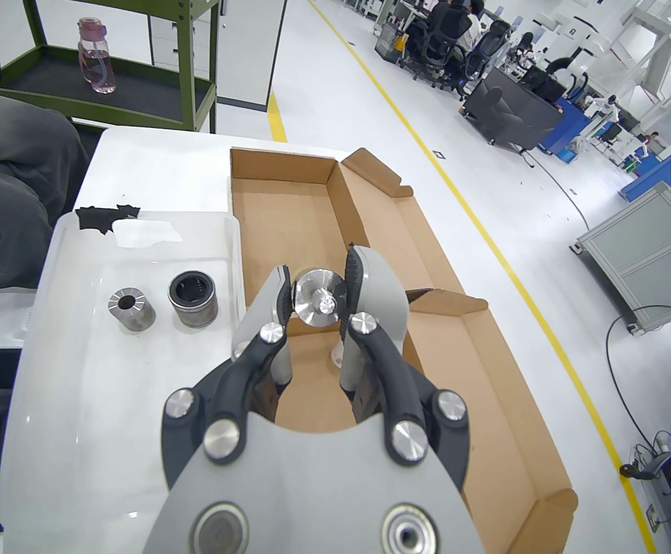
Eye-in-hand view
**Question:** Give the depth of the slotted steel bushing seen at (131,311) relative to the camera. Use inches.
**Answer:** Looks like 11.2 inches.

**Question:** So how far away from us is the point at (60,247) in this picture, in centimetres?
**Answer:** Somewhere near 25.7 centimetres.

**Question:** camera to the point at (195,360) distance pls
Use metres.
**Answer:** Its depth is about 0.323 metres.

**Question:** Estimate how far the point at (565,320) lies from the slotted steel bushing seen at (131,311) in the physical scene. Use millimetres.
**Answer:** Looks like 2335 millimetres.

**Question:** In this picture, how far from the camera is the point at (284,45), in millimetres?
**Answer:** I'd estimate 2650 millimetres.

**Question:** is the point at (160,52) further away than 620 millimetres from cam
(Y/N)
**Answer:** Y

